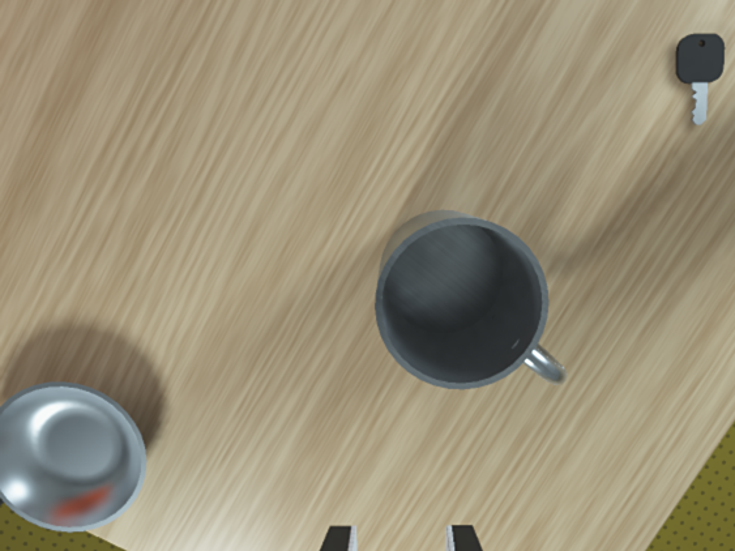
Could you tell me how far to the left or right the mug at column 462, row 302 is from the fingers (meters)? right: 0.037 meters
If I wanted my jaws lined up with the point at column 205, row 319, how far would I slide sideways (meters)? left: 0.119 meters
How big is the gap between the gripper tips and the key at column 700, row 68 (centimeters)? approx. 33.9 centimeters
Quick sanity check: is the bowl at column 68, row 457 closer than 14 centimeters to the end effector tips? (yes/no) no
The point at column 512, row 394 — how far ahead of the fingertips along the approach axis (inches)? approx. 9.7 inches
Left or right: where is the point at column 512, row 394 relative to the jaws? right
